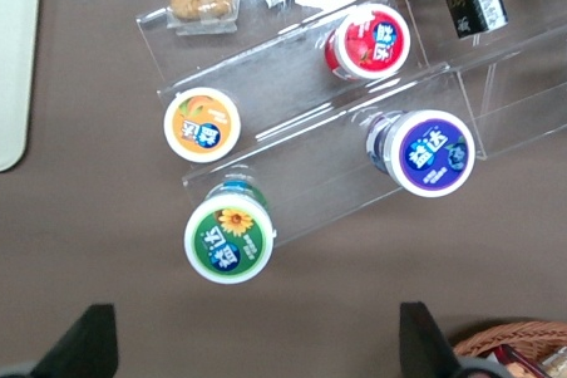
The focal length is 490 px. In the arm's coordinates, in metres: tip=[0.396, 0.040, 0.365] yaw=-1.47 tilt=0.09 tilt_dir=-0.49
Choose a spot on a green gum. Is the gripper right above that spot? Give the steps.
Green gum: at (228, 237)
Going straight down, the gripper lands at: (267, 215)
Offset right in the image: about -0.023 m
Offset up in the image: about -0.014 m
Image right, in the arm's axes = (cos(yaw), sin(yaw)) = (cos(-1.47), sin(-1.47)) = (0.101, -0.995)
Image up, in the arm's axes = (-sin(yaw), cos(yaw)) = (0.995, 0.101)
Move = offset right * image right + offset up * image up = -0.023 * (0.101, -0.995) + (-0.014) * (0.995, 0.101) = (-0.016, 0.021) m
Target = tip + move = (0.396, 0.040) + (-0.016, 0.021) = (0.380, 0.061) m
Distance to move = sqrt((-0.016)^2 + 0.021^2) = 0.026 m
Lined up (within 0.02 m)? 0.026 >= 0.02, so no
